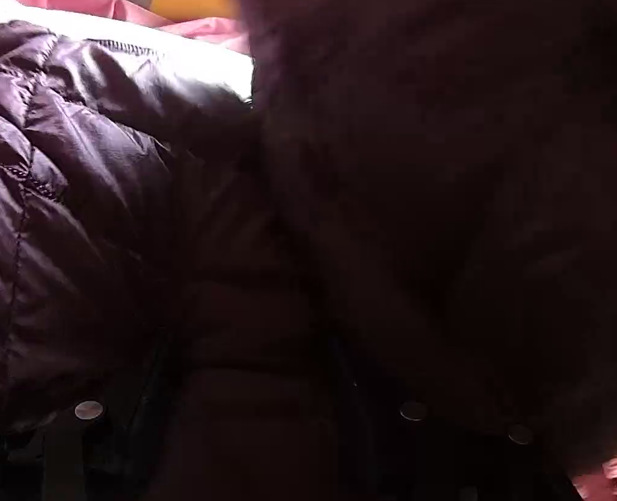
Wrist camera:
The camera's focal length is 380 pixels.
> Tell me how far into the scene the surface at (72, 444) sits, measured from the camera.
About 6 cm.
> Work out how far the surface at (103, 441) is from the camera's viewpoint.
About 6 cm.
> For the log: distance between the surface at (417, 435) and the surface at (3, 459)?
About 9 cm.
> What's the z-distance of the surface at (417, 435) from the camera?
About 7 cm.
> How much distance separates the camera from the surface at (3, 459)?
About 5 cm.
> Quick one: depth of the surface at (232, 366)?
About 10 cm.
